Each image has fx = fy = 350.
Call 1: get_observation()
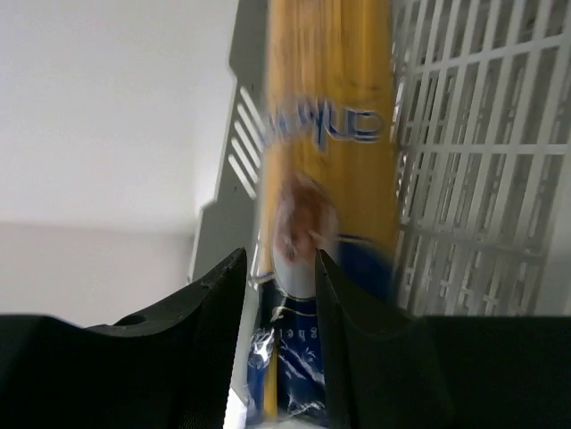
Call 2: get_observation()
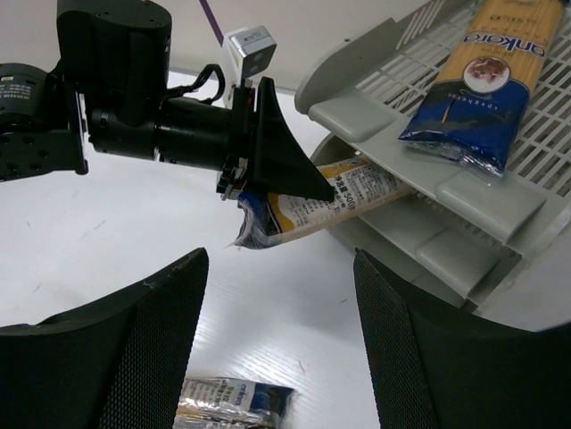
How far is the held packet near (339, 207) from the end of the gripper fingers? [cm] Around 18.0 cm, I'd say.
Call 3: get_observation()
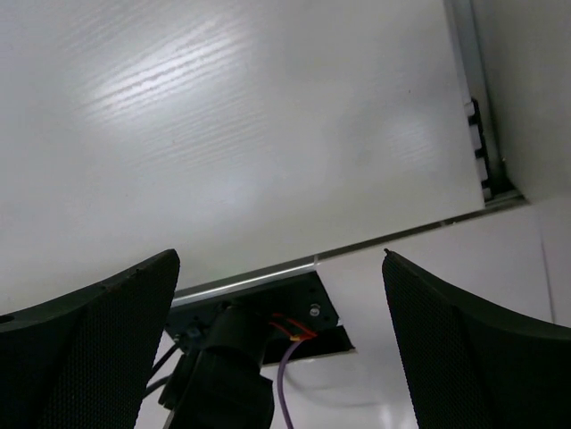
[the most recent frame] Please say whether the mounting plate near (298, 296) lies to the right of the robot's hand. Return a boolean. true
